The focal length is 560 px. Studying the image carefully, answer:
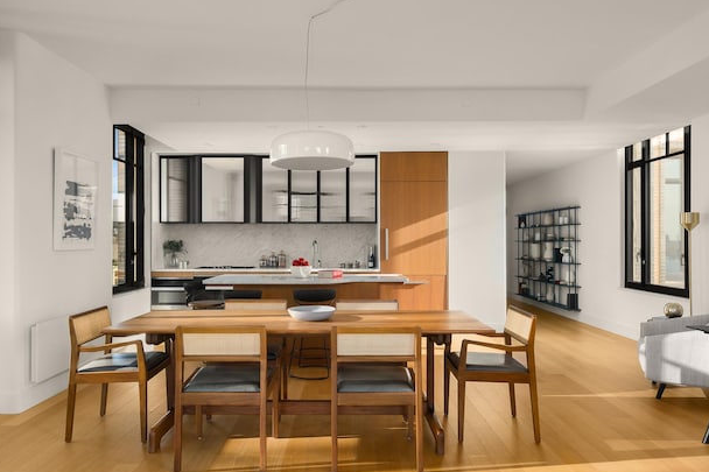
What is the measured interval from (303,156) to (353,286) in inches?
97.7

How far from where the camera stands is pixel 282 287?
5.55 m

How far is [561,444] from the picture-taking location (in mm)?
3398

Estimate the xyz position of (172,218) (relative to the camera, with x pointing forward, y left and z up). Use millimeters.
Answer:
(8114, 2638, 253)

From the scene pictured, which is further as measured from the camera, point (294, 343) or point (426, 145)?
point (426, 145)

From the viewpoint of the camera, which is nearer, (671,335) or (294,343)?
(671,335)

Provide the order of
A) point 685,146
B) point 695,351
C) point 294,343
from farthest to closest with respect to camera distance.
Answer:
1. point 685,146
2. point 294,343
3. point 695,351

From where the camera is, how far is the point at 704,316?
4.72m

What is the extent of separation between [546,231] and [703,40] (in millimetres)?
6326

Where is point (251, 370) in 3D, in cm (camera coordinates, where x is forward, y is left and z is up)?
(337, 62, -80)

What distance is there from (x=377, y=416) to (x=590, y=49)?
3277mm

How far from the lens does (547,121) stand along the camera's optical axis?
5664mm

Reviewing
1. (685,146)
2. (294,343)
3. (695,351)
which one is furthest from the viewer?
(685,146)

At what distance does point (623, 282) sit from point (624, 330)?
0.64 meters

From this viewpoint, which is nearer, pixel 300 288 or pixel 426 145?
pixel 300 288

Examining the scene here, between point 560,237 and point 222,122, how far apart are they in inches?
246

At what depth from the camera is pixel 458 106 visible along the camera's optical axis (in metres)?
5.59

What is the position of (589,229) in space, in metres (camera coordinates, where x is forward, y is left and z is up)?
(8.38, -3.51, 0.10)

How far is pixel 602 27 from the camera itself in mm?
3978

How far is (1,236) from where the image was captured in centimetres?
406

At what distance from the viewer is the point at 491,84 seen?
17.8 ft

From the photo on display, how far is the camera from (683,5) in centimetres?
362

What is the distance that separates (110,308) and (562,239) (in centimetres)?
691
